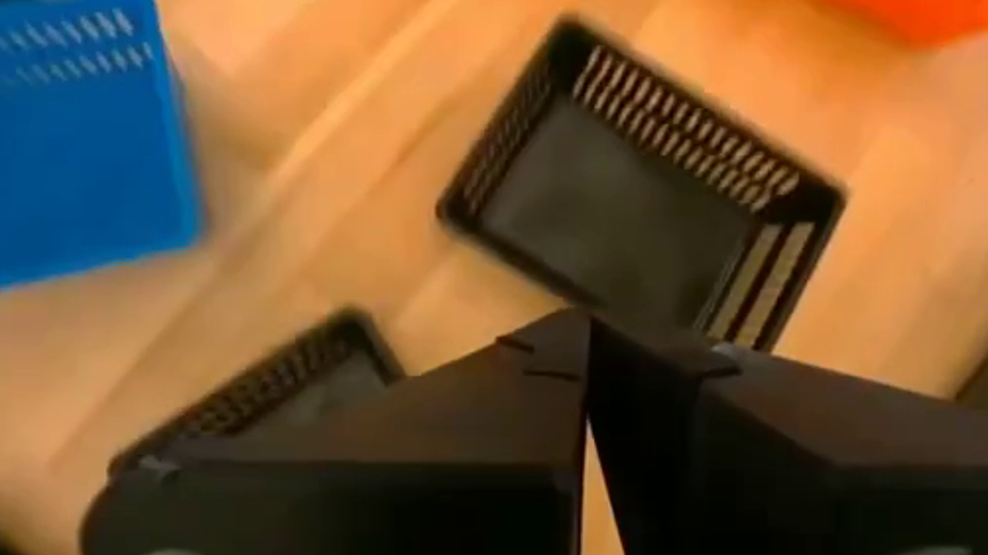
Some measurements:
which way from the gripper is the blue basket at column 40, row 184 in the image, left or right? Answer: left
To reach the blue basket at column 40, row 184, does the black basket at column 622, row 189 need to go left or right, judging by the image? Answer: left
